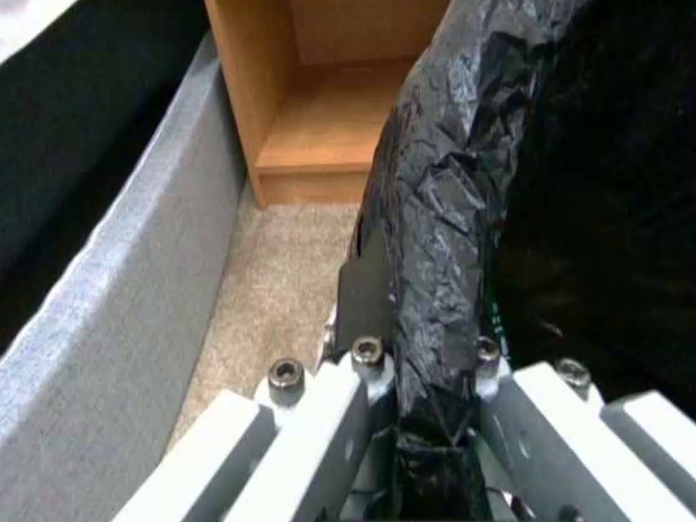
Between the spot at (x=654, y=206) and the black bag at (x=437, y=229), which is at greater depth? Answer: The spot at (x=654, y=206).
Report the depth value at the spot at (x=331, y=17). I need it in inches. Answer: It's roughly 33.6 in from the lens.
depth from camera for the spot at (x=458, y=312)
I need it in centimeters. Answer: It's 9.4 cm away.
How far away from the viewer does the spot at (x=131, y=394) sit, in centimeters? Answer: Roughly 42.6 cm from the viewpoint.
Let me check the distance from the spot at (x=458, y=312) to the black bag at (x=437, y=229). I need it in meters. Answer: The distance is about 0.016 m.
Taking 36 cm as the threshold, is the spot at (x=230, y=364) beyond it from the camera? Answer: yes
